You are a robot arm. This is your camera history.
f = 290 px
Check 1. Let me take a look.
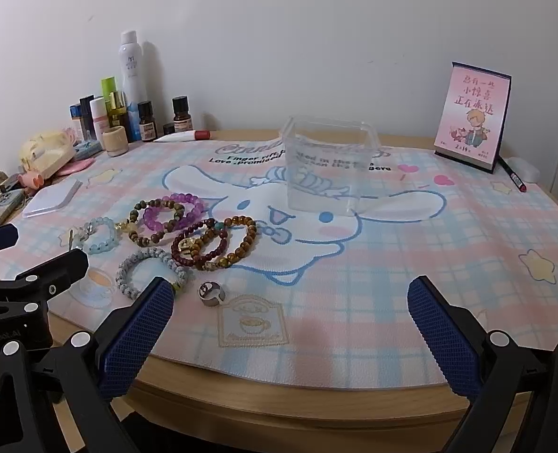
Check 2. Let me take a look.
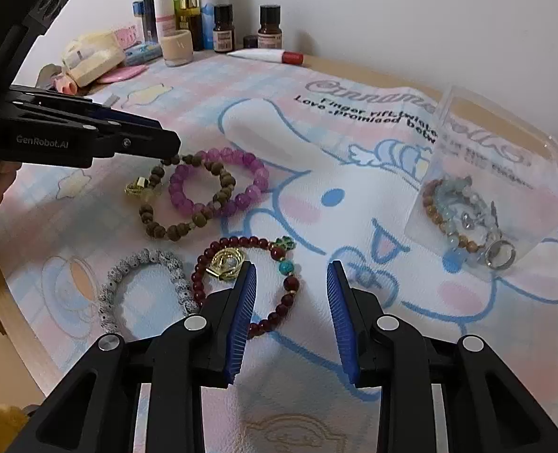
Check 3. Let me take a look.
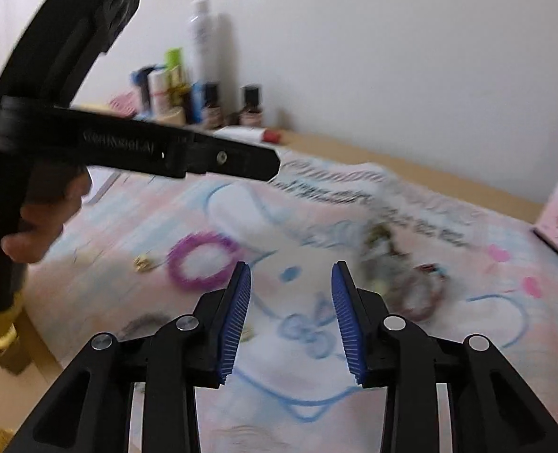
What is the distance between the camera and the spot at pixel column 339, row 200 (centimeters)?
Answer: Approx. 32.5cm.
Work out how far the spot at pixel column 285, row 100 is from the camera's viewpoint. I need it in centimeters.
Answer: Approx. 48.2cm.
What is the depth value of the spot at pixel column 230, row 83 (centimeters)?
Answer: Approx. 51.1cm.
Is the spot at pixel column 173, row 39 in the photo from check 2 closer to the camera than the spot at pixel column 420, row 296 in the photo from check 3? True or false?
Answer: False.
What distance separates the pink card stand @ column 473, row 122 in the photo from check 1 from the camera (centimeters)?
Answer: Approx. 34.5cm.
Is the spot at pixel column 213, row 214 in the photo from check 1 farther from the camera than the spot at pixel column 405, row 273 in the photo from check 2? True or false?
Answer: True.
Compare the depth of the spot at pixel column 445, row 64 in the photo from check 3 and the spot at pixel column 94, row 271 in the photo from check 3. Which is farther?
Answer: The spot at pixel column 445, row 64 in the photo from check 3.
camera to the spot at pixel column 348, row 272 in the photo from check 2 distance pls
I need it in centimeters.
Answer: Approx. 14.7cm.
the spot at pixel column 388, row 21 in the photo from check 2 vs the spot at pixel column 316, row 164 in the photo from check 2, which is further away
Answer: The spot at pixel column 388, row 21 in the photo from check 2.
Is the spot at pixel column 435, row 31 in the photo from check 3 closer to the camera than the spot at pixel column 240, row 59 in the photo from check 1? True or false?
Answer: True.
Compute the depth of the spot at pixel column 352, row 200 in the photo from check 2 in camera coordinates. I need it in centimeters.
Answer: Approx. 18.4cm.
